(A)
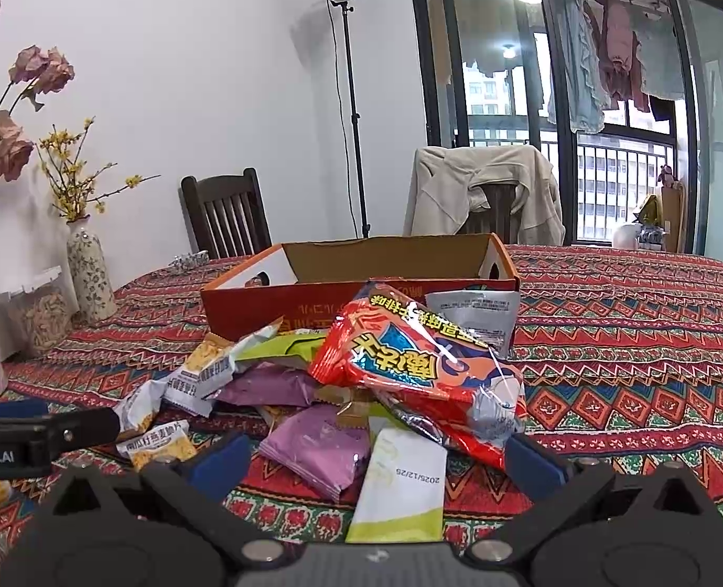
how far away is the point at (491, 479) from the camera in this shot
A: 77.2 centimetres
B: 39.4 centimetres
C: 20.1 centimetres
C
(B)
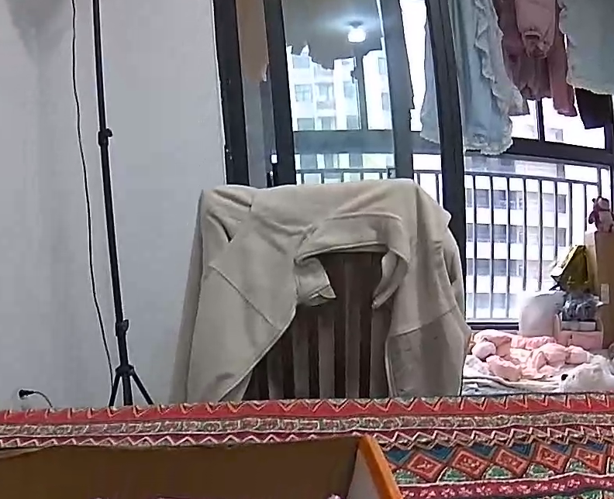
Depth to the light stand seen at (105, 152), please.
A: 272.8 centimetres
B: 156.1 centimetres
B
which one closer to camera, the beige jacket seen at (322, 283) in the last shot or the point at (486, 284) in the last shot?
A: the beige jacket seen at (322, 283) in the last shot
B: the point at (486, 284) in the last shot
A
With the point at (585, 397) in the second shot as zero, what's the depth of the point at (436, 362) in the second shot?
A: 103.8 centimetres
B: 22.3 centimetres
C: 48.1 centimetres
C
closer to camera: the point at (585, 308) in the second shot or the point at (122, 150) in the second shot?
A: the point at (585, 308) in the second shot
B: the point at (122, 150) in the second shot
B
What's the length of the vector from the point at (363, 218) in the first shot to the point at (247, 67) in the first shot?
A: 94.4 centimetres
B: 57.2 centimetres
A
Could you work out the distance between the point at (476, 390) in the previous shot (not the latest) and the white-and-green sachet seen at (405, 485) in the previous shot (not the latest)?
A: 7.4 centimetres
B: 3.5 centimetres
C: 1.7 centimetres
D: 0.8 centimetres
A
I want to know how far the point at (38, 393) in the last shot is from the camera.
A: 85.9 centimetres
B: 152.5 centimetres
B
